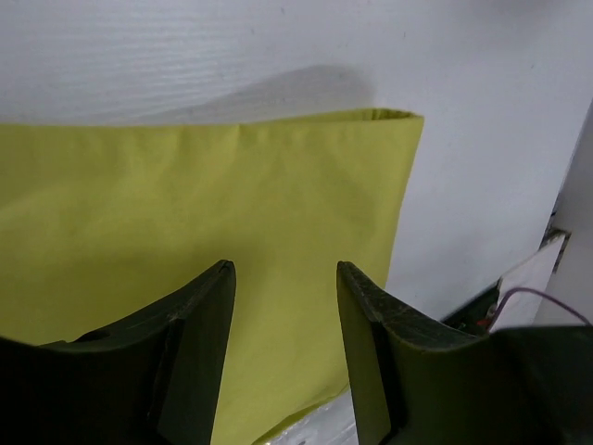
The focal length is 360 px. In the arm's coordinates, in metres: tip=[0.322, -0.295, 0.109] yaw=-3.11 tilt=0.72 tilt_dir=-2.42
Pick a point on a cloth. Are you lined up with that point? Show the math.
Cloth: pixel (185, 205)
Spot straight below the gripper: (217, 211)
Error right in the image ≈ -0.017 m
Error up in the image ≈ 0.007 m
Image right, in the arm's axes = (cos(yaw), sin(yaw)) = (cos(-3.11), sin(-3.11)) = (-1.000, -0.032)
Image up, in the arm's axes = (-sin(yaw), cos(yaw)) = (0.032, -1.000)
Move = error right × image right + error up × image up = -0.017 × (-1.000, -0.032) + 0.007 × (0.032, -1.000) = (0.017, -0.006) m
Goal = tip + move = (0.322, -0.295) + (0.017, -0.006) = (0.339, -0.301) m
Length of the move = √(0.017² + (-0.006)²) = 0.018 m
Lined up (within 0.02 m)? 0.018 < 0.02, so yes
